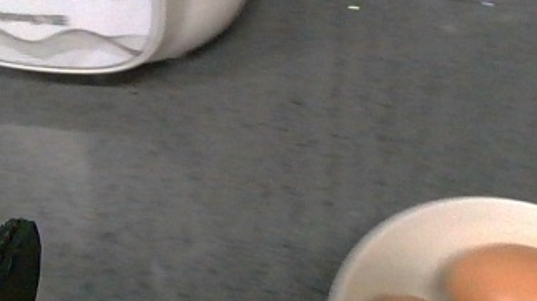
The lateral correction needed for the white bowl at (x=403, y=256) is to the right.
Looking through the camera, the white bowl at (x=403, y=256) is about 236 mm away.
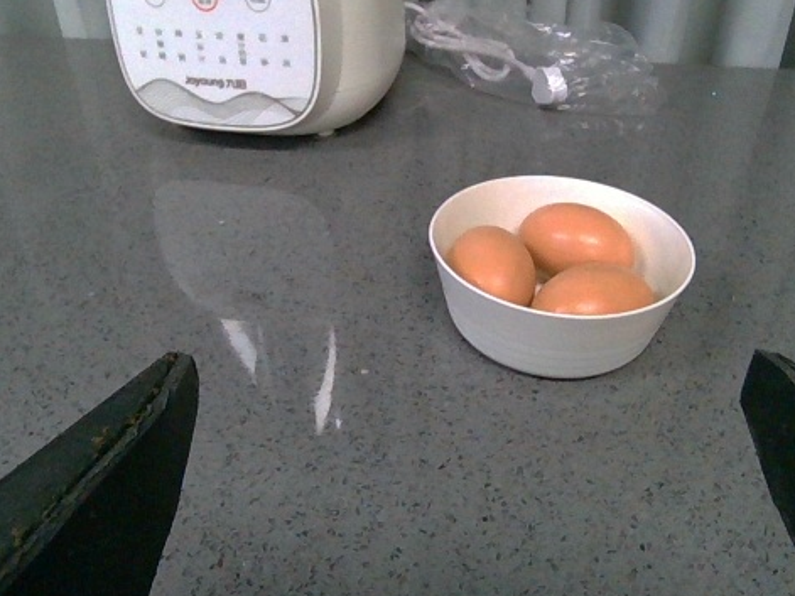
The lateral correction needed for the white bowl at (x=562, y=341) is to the right.
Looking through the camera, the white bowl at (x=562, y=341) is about 267 mm away.
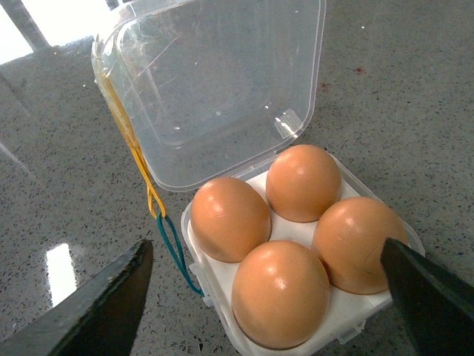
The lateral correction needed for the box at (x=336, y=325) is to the right.
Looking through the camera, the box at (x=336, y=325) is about 120 mm away.
